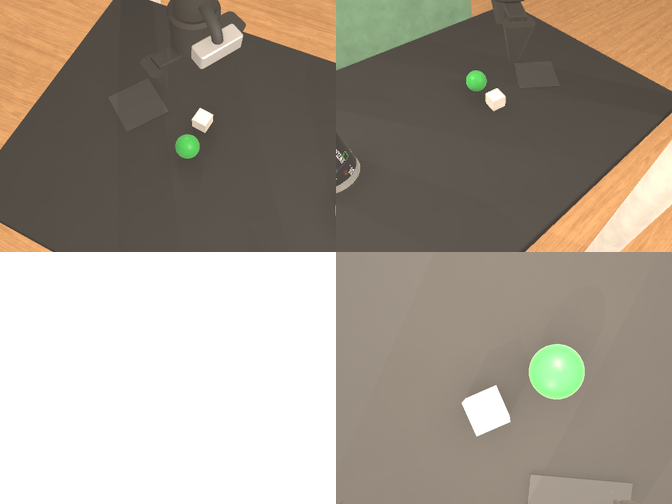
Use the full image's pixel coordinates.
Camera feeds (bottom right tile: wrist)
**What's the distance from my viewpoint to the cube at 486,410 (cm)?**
22.0cm.

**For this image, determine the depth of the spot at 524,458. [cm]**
24.9cm.

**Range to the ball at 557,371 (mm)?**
205mm.

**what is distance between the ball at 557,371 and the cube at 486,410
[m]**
0.057m.

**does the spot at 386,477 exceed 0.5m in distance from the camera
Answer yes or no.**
No.

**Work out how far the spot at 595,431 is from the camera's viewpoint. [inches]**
9.8in.

